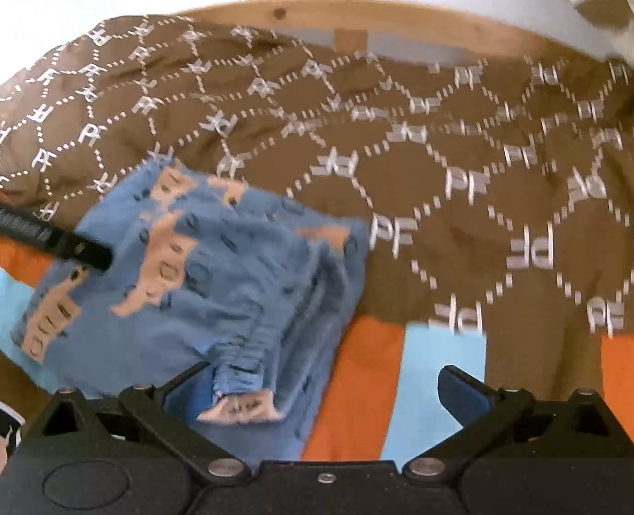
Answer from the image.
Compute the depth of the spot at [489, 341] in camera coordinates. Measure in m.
0.176 m

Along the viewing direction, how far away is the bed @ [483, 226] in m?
0.216 m

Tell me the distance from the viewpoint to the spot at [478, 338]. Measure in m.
0.179 m

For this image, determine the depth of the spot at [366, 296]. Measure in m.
0.215 m

